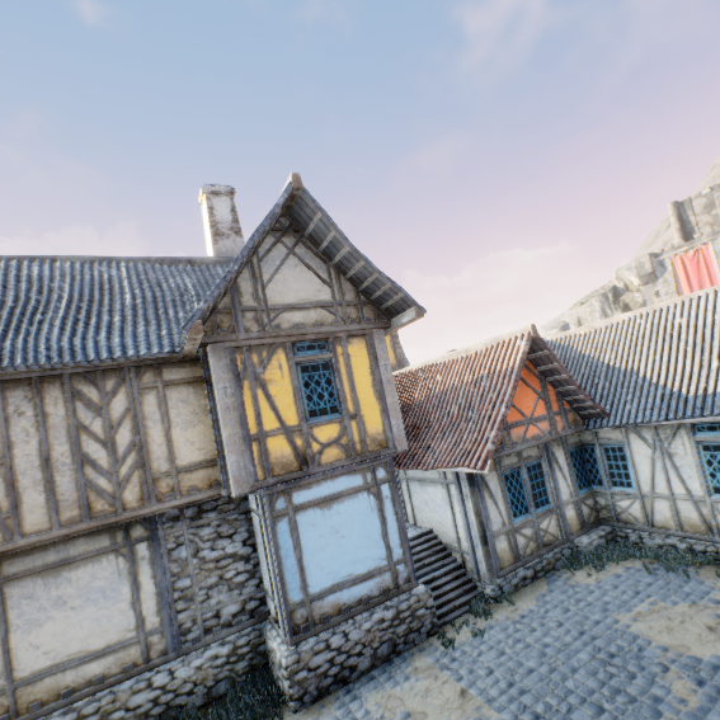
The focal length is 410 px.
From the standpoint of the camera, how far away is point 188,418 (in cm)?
854

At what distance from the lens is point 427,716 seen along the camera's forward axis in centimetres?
634

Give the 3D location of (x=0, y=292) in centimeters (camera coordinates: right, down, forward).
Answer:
(-729, -134, 863)

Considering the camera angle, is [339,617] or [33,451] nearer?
[33,451]

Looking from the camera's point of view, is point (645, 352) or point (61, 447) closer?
point (61, 447)

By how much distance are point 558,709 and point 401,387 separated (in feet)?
32.5

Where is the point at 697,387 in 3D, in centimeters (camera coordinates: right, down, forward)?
(803, 68, 932)

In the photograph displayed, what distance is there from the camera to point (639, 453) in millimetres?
10490

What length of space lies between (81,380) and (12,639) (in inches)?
182

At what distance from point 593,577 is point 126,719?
33.9 feet

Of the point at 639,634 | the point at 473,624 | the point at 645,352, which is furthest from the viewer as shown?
the point at 645,352

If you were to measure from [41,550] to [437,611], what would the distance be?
26.8ft

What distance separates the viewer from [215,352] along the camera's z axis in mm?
8184

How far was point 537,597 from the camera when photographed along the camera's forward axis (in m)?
9.16

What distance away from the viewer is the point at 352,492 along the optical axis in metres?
8.69

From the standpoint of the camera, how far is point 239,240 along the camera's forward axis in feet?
40.0

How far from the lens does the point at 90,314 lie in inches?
349

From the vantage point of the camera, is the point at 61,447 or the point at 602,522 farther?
the point at 602,522

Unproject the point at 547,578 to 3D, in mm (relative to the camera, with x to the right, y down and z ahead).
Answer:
(4802, 5587, 9937)

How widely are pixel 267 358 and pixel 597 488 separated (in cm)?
1024

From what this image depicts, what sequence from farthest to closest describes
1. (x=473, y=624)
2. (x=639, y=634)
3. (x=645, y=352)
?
(x=645, y=352)
(x=473, y=624)
(x=639, y=634)

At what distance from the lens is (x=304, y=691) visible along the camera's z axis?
23.7 feet

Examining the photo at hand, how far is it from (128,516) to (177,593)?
6.67 feet
